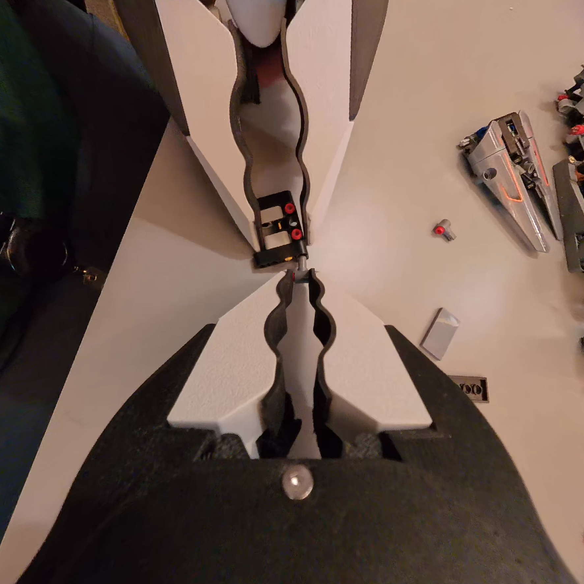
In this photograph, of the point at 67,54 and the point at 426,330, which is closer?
the point at 426,330

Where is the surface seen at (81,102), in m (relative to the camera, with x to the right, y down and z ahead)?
(-0.158, -0.141, 0.209)

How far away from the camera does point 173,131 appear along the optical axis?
0.552 ft

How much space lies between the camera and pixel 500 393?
17.0 cm

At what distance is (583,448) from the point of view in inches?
6.78

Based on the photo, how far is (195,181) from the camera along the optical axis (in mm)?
164

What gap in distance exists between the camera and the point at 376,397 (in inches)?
2.67

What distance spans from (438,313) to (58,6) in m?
0.376

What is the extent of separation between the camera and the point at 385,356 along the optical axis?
80mm

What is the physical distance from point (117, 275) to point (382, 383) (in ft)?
0.459

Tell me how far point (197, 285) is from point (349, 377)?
4.17 inches

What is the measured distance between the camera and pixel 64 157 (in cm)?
18.1

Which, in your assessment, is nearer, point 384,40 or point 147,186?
point 147,186

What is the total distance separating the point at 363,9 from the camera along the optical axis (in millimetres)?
98

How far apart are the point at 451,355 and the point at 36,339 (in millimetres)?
281

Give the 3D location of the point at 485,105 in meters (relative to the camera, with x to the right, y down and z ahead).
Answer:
(0.172, -0.164, 0.234)

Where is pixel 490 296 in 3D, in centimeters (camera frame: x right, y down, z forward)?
(14.4, 0.4, 18.8)

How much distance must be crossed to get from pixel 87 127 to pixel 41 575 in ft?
0.856

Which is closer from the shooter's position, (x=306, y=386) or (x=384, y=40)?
(x=306, y=386)

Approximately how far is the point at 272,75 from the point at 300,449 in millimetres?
220

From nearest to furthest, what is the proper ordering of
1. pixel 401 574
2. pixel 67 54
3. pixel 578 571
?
1. pixel 401 574
2. pixel 578 571
3. pixel 67 54

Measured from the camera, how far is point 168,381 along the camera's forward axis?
74 millimetres

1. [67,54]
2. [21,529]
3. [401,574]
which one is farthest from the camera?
[67,54]
